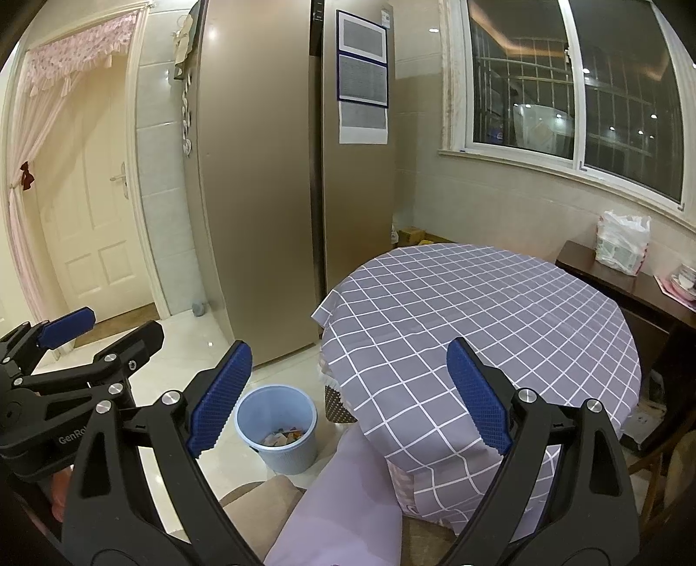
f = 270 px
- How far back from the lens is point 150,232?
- 48.9 inches
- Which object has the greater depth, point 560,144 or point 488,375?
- point 560,144
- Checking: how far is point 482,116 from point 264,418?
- 73.4 inches
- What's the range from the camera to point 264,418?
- 31.1 inches
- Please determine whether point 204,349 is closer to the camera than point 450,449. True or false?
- false
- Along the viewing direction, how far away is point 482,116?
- 50.2 inches
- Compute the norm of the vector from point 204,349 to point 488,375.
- 57.3 inches
